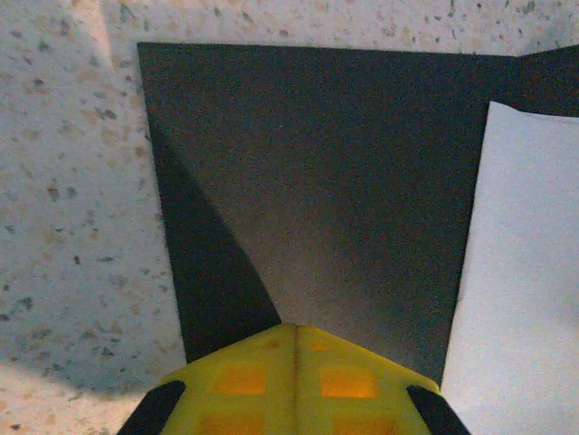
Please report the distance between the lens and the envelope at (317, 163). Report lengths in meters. 0.095 m
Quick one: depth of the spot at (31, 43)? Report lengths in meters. 0.069 m
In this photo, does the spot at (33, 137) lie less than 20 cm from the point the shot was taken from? yes
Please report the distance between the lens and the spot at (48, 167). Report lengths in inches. 2.8 in
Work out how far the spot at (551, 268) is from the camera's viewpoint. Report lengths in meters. 0.136 m
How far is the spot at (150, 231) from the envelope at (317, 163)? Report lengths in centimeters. 4.5 cm
